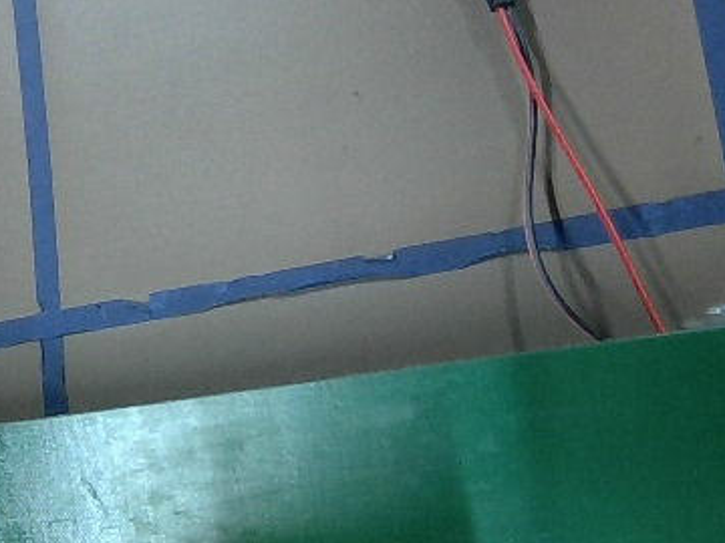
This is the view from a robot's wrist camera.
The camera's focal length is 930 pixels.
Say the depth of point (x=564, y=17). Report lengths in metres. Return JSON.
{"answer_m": 0.299}

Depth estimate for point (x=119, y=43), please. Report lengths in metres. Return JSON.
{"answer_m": 0.347}

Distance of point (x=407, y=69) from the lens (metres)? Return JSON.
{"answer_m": 0.312}

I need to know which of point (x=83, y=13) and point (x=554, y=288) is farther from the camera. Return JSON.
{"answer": "point (x=83, y=13)"}

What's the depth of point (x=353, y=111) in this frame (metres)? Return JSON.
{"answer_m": 0.315}

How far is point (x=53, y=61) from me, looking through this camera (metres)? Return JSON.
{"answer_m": 0.355}

